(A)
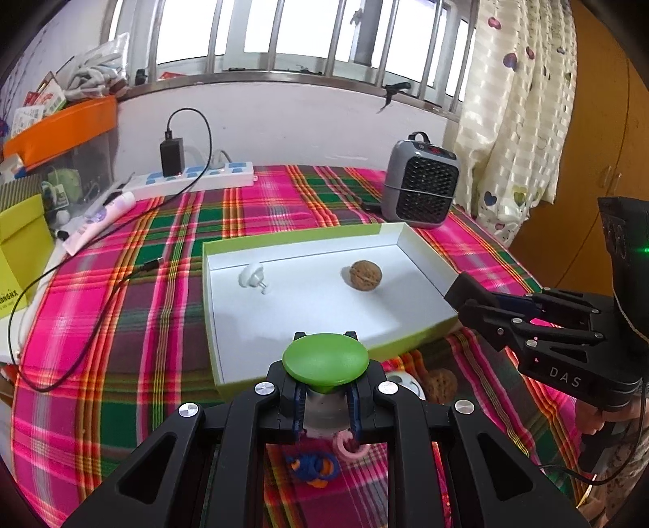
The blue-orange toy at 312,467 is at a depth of 0.110m.
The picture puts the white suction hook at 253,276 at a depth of 0.216m.
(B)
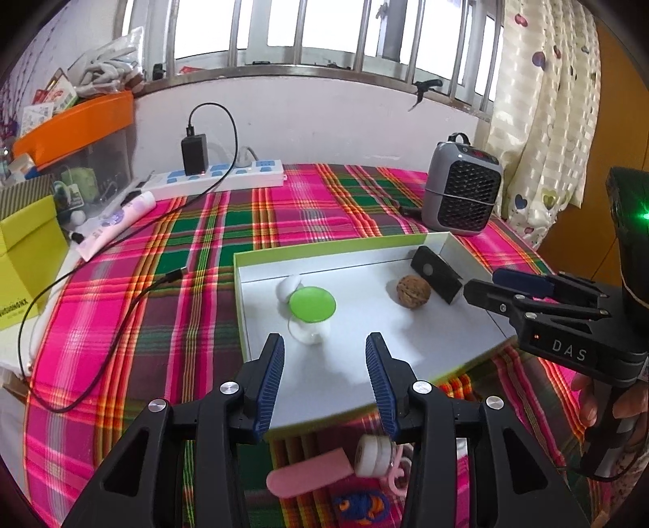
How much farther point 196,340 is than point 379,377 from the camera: 0.085m.
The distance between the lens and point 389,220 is 0.329m.
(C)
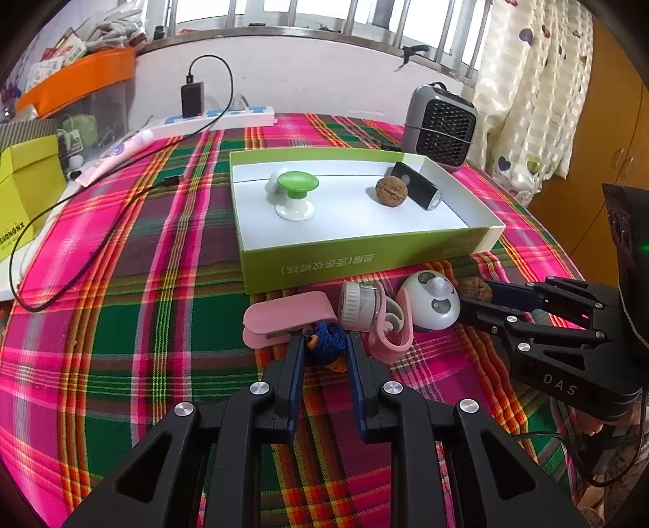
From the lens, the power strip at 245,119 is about 0.353m away.
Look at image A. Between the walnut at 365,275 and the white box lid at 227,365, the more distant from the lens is the walnut.
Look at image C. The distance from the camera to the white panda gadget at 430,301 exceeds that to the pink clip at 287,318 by 0.027m.
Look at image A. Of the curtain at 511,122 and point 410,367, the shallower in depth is point 410,367.
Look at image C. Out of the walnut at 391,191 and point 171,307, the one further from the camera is the walnut at 391,191.
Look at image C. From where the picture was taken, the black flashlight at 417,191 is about 0.245m away.
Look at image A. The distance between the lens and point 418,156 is 0.291m.
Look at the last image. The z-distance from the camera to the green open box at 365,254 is 0.151m.
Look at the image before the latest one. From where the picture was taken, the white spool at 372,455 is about 0.108m away.
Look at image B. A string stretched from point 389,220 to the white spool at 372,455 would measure 0.288m.
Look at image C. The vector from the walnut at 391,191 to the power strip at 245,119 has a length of 0.304m.
